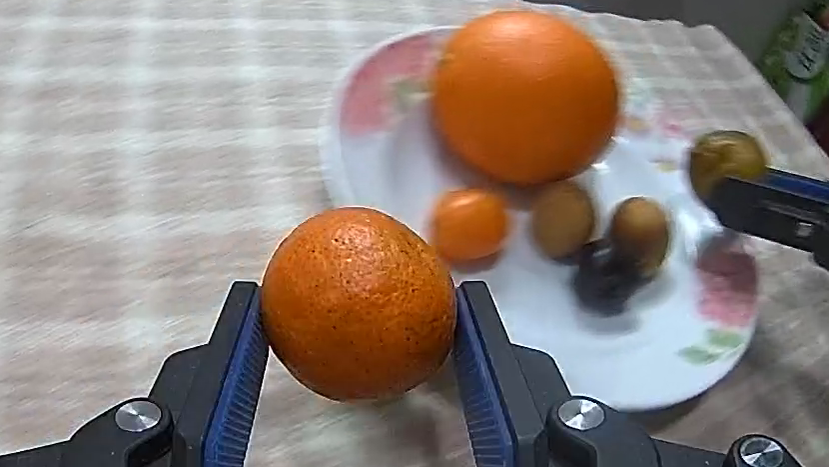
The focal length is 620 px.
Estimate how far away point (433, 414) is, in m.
0.167
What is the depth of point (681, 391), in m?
0.156
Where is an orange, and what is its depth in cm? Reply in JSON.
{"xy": [359, 303], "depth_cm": 10.3}
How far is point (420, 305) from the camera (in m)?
0.107
